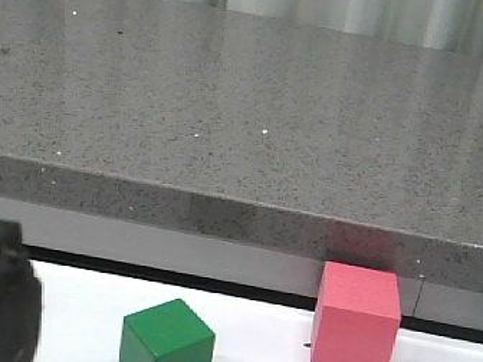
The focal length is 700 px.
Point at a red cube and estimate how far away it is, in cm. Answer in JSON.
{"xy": [355, 321], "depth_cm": 52.9}
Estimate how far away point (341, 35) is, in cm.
115.0
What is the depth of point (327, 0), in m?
1.176
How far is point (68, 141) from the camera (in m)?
0.629
